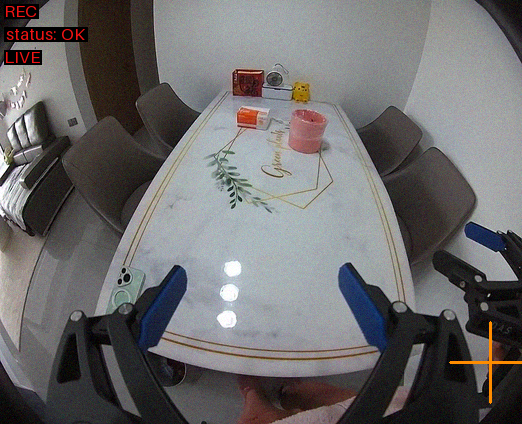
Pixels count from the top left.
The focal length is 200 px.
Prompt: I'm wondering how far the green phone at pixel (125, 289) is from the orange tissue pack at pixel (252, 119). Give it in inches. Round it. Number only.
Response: 29

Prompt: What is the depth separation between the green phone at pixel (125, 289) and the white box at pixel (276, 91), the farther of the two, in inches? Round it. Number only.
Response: 27

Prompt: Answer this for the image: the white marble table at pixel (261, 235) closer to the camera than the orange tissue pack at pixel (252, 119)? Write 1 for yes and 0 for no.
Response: 1

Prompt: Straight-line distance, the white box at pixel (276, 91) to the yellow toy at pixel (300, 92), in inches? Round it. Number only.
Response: 6

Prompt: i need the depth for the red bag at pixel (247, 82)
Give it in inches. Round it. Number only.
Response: 39

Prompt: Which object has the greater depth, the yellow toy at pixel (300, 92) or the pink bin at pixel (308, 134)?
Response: yellow toy

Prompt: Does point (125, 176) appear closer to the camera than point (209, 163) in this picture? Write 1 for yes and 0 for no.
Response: 0

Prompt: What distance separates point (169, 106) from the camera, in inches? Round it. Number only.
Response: 41

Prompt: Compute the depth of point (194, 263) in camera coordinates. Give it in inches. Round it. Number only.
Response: 17

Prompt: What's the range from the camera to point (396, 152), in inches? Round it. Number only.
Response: 37

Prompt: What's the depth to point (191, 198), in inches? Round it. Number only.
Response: 21

